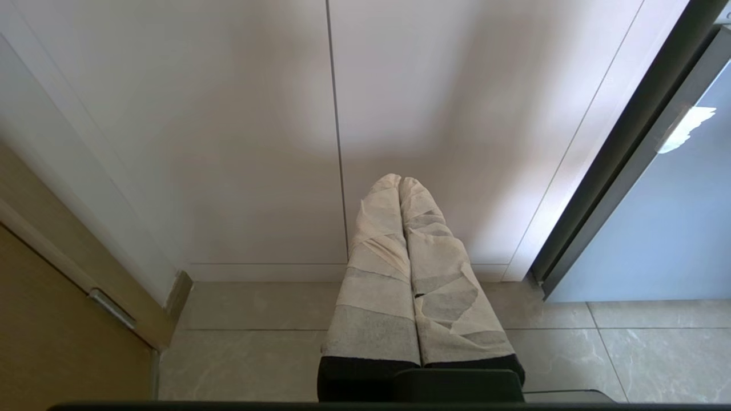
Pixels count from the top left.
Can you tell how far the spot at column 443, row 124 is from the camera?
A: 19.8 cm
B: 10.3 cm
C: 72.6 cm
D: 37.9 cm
C

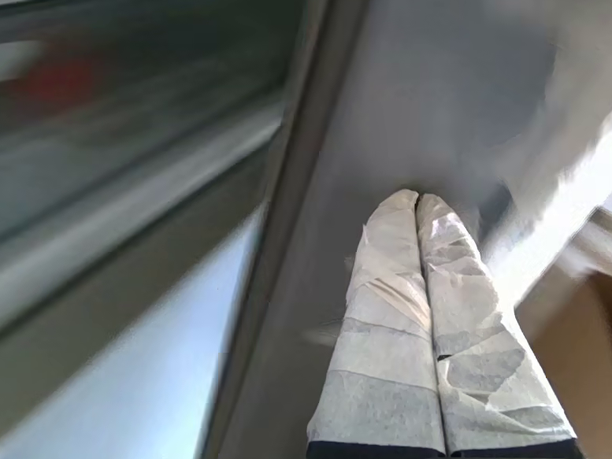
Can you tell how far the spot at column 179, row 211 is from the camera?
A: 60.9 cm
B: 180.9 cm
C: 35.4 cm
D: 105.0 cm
A

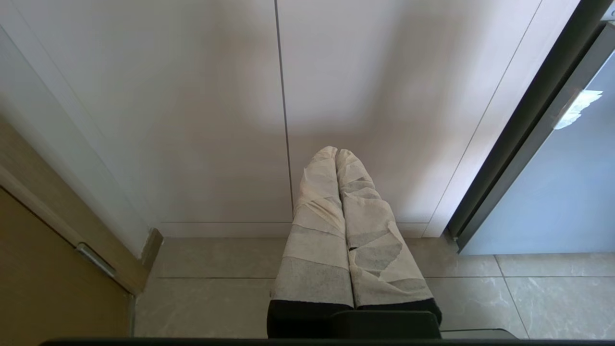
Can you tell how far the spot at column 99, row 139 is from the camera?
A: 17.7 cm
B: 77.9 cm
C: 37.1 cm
B

